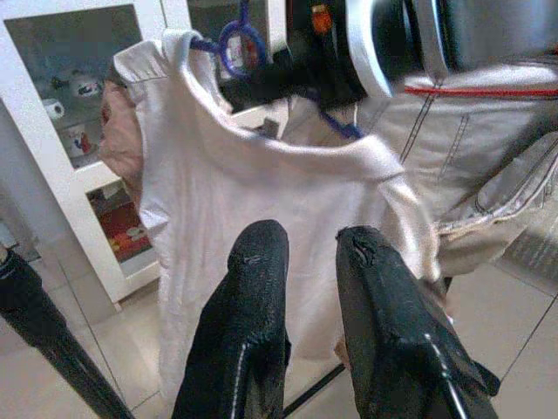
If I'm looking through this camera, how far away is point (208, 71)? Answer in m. About 0.281 m.
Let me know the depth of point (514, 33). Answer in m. 0.156 m, roughly.
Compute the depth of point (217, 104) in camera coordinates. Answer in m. Roughly 0.279 m.
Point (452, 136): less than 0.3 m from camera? no
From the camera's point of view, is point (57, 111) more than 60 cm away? yes
